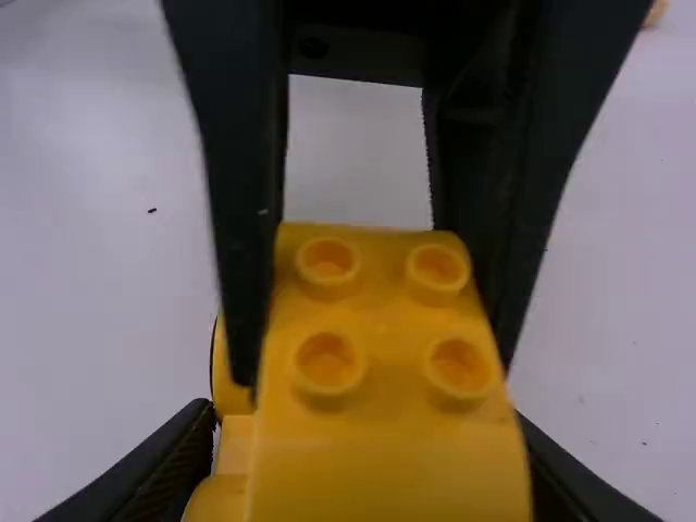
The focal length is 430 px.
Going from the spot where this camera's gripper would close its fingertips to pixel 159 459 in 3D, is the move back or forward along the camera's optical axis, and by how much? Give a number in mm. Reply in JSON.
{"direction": "back", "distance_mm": 28}

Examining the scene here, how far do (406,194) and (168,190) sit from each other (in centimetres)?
9.8

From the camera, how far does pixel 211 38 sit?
0.172 ft

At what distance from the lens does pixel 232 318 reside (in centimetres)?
6.2

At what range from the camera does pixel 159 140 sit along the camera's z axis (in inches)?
7.77

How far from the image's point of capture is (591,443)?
0.373 feet

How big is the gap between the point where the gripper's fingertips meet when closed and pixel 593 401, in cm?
7.5

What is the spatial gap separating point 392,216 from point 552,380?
82 mm

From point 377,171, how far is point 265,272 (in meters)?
0.139

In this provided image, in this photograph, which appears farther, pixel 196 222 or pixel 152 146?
pixel 152 146

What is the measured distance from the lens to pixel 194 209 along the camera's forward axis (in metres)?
0.167

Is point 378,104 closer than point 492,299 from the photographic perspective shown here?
No

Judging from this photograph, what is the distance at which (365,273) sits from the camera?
7.0cm

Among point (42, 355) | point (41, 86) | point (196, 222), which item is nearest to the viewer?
point (42, 355)

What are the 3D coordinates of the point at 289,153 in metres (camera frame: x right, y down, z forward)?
(-0.027, -0.052, 0.196)

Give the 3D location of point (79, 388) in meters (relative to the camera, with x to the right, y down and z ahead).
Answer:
(-0.074, 0.034, 0.116)

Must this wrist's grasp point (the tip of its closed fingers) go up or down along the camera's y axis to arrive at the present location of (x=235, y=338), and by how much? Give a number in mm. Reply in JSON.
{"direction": "up", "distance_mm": 24}

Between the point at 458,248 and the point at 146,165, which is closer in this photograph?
the point at 458,248

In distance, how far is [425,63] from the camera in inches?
4.15

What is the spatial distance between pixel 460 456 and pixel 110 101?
0.241 metres

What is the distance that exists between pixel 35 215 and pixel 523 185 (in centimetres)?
17.4

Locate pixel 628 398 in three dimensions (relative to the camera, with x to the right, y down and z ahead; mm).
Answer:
(81, 39, 123)

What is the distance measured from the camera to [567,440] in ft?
0.373

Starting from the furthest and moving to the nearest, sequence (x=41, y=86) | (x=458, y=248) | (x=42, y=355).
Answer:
(x=41, y=86) → (x=42, y=355) → (x=458, y=248)

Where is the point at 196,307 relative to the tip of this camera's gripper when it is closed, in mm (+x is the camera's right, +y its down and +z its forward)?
(-50, -22, 41)

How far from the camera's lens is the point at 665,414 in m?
0.120

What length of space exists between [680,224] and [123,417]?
0.715ft
